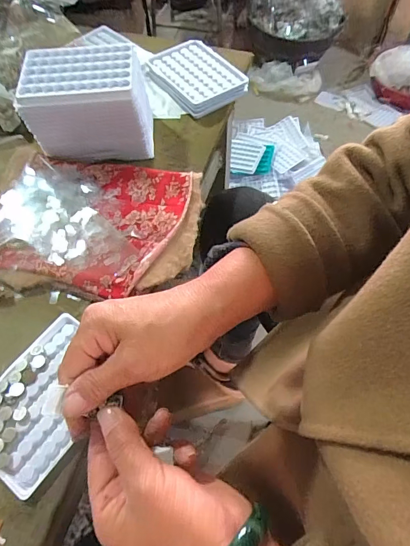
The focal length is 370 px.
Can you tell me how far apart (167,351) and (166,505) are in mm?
86

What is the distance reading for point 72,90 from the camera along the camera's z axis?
1.264ft

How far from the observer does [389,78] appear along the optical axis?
5.071 feet

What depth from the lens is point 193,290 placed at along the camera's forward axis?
25.4cm

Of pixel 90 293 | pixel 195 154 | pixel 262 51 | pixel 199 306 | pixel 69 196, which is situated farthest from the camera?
pixel 262 51

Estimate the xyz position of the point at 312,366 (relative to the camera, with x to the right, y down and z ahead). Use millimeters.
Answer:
(68, 59, 235)

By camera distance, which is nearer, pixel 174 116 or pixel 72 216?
pixel 72 216

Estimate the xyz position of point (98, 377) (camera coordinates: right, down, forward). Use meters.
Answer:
(-0.070, 0.068, 0.242)

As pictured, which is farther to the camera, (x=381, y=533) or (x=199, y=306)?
(x=199, y=306)

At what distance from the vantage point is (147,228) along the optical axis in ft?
1.315

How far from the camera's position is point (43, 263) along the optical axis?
1.238ft

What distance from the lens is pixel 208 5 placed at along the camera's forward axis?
1.800 meters

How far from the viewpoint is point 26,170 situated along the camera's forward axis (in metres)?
0.432

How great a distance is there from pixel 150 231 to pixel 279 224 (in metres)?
0.173

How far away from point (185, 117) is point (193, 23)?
1651 millimetres

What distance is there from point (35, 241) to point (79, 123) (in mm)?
140

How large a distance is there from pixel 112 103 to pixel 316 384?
13.22 inches

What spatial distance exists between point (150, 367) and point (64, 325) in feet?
0.508

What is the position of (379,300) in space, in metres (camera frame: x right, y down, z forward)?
(0.095, 0.015, 0.202)

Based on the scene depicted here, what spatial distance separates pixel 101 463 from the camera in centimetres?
24.5

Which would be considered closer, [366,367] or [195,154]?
[366,367]

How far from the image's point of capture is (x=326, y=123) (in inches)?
62.08

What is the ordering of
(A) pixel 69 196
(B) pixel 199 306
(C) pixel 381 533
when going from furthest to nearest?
(A) pixel 69 196 > (B) pixel 199 306 > (C) pixel 381 533
